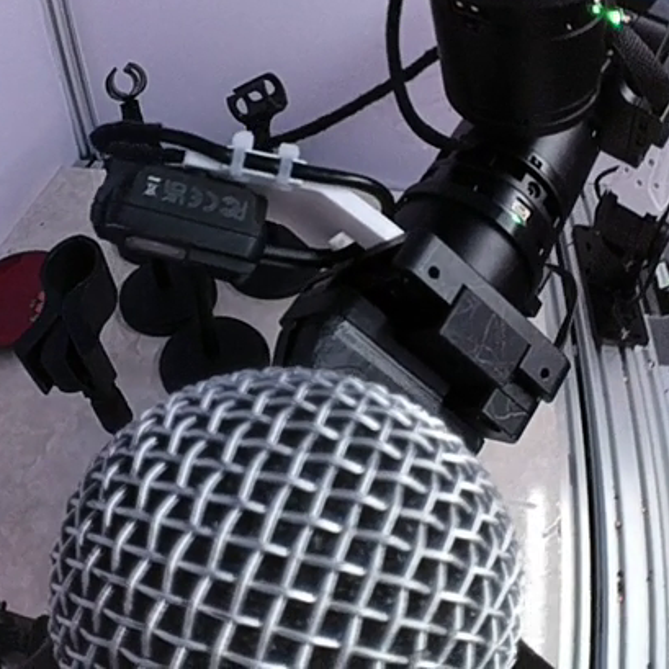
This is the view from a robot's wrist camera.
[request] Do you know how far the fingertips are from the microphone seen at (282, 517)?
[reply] 1.7 in
